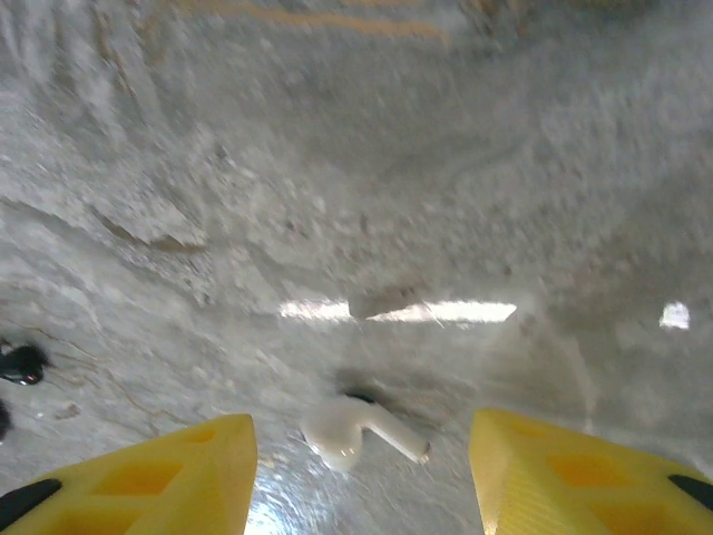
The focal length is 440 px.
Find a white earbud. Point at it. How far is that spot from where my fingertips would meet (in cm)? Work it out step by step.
Where the fingertips would meet: at (362, 432), depth ≈ 9.3 cm
White earbud: at (359, 429), depth ≈ 11.2 cm
Ahead = object depth - fingertip depth = 11.2 - 9.3 = 1.9 cm
Right of the fingertips ≈ -0.1 cm
Down from the fingertips ≈ 0.6 cm
Straight-line distance = √(ahead² + right² + down²) = √(1.9² + (-0.1)² + 0.6²) = 2.0 cm
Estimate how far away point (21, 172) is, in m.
0.13
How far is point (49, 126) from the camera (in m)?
0.12
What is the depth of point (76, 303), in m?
0.15
